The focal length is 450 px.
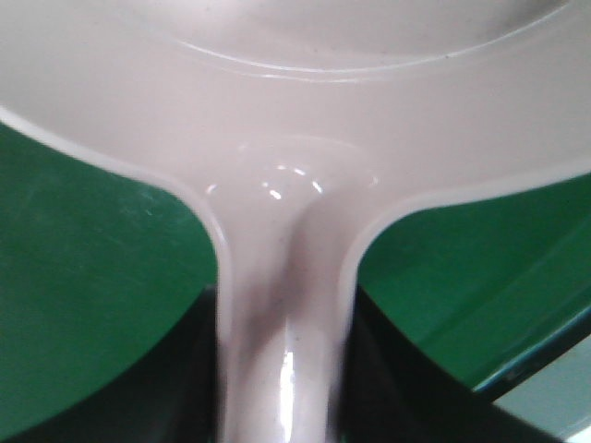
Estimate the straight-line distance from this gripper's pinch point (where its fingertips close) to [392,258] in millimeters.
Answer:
85

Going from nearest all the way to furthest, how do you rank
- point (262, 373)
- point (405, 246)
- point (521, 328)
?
point (262, 373)
point (405, 246)
point (521, 328)

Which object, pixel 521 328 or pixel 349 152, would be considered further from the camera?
pixel 521 328

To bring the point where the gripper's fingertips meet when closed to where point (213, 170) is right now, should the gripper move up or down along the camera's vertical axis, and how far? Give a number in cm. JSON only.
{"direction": "up", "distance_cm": 3.8}

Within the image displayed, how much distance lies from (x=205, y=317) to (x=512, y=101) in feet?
0.294

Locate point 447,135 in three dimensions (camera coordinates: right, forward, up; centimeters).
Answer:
(4.3, 11.8, 1.7)

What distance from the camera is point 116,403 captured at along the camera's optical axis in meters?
0.065

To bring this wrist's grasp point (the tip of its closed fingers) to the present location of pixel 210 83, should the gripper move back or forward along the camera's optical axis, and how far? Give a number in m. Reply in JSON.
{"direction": "forward", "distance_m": 0.025}

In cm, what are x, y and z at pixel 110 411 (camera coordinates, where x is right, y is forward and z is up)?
(-2.4, 6.4, -2.9)

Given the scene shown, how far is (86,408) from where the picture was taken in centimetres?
6.4

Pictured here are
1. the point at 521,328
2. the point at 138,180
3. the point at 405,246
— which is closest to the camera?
the point at 138,180

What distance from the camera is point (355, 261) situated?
0.354 feet

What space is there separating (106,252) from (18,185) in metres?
0.049

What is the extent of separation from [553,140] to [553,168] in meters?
0.023

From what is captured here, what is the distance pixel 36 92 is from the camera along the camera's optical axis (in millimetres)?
111

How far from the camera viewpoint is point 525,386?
22.7 centimetres

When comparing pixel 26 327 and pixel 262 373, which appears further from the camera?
pixel 26 327

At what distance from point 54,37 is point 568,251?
0.638 ft

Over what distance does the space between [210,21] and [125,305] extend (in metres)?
0.143

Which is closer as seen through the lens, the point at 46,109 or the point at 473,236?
the point at 46,109

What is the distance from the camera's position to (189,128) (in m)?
0.131

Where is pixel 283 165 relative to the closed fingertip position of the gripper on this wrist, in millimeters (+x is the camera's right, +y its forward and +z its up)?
(0, 5, 40)

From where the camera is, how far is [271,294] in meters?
0.107

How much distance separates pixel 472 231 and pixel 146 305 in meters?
0.150

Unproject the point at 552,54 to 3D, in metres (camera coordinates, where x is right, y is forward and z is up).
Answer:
(0.066, 0.111, 0.036)

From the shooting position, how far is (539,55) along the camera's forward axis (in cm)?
11.2

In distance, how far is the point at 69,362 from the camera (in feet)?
0.824
